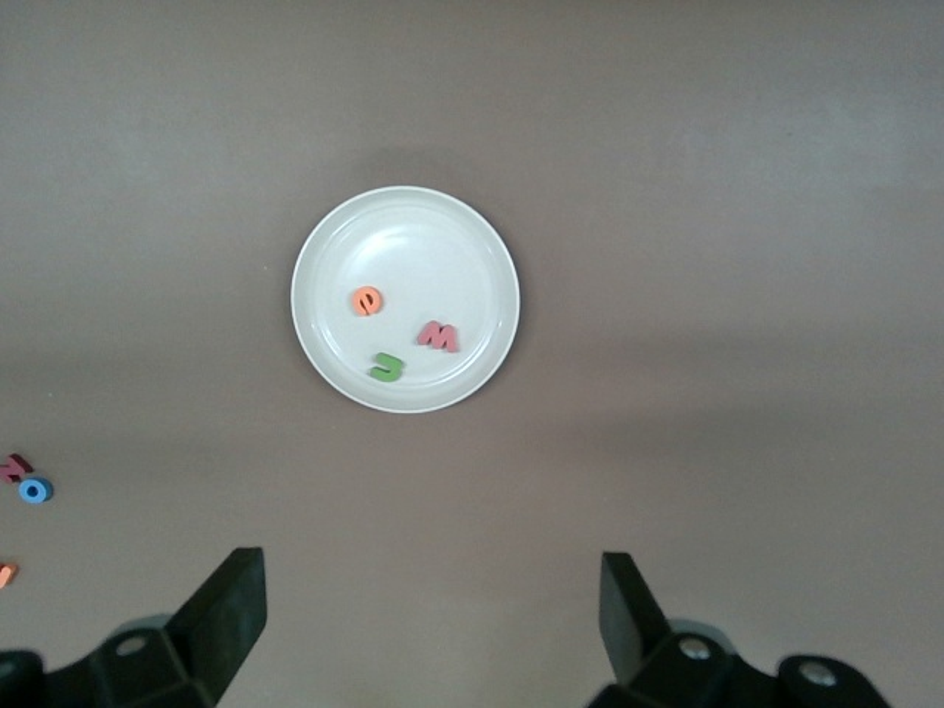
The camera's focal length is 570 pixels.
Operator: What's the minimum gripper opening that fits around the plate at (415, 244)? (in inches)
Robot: 7.8 inches
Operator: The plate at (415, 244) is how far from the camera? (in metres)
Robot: 0.507 metres
